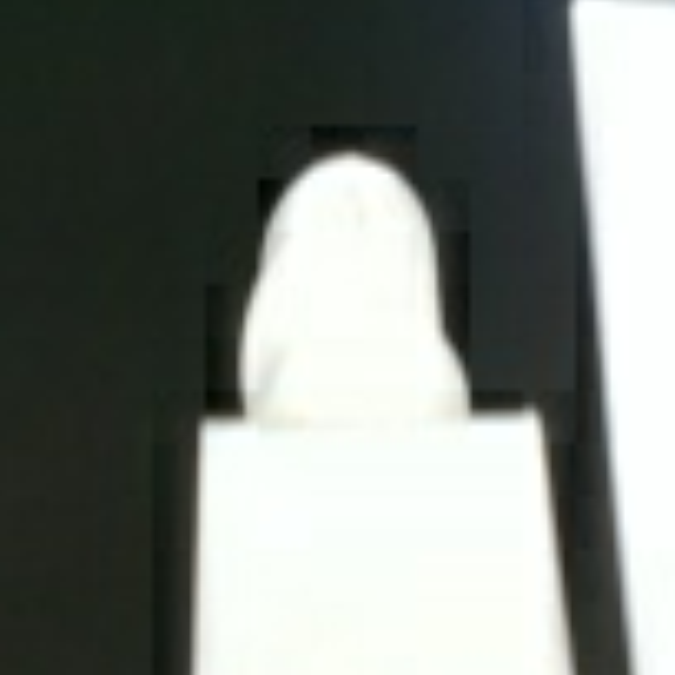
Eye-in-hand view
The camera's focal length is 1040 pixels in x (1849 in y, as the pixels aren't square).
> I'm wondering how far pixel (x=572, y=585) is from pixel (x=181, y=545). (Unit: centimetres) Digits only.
7.5
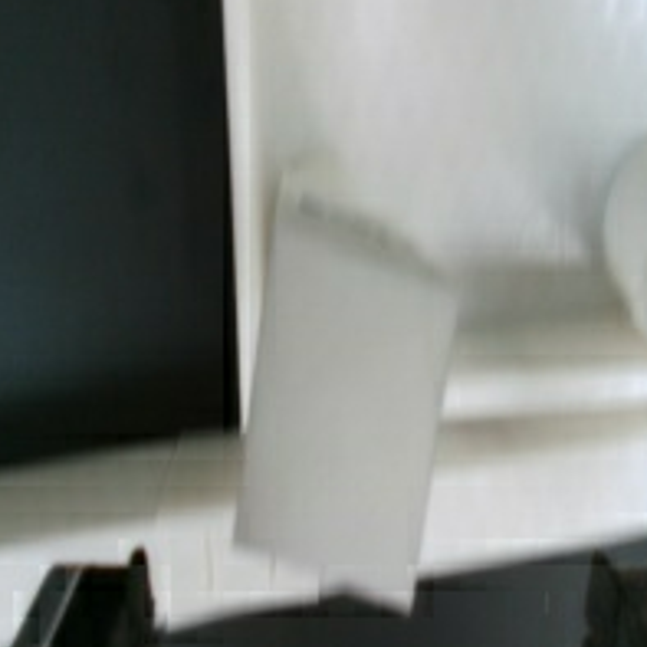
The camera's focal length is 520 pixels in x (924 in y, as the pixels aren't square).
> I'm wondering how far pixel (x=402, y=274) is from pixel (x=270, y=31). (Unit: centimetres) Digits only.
10.0
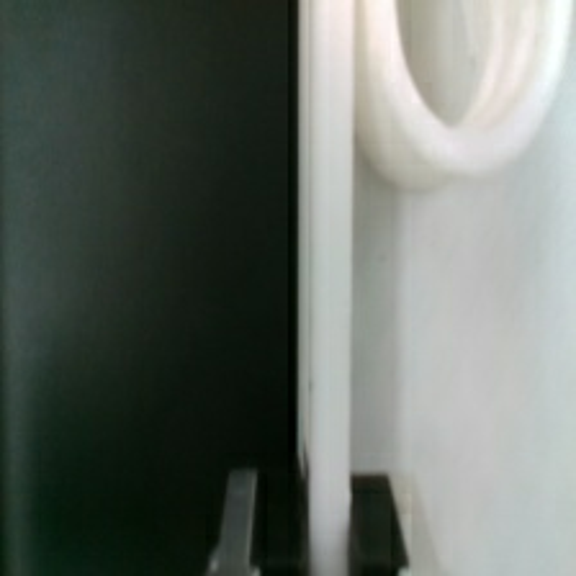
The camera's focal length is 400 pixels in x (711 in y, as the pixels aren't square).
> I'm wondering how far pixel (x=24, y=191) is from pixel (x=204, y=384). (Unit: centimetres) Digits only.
4.9
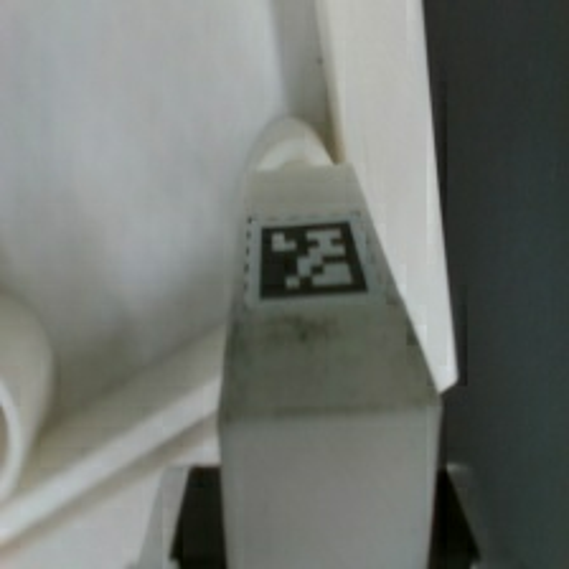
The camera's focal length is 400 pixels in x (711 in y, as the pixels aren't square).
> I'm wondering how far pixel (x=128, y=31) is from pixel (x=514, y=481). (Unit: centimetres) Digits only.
19.2
